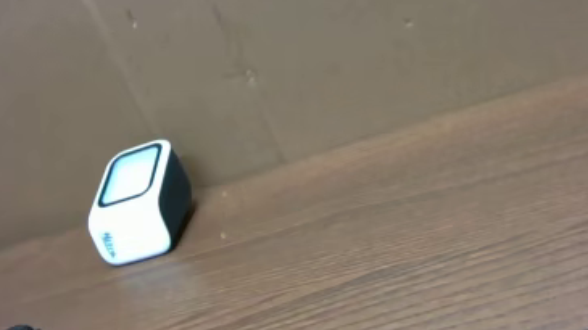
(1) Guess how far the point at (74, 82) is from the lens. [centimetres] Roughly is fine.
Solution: 67 centimetres or so.
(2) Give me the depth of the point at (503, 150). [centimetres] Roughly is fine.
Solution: The point at (503, 150) sits about 49 centimetres away.
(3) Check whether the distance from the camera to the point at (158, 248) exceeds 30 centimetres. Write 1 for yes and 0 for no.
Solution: 1
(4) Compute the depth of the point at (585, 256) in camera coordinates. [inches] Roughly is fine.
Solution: 13 inches, roughly.
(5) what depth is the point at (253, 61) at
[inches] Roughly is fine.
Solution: Its depth is about 24 inches.
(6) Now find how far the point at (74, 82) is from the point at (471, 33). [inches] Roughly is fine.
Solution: Close to 19 inches.
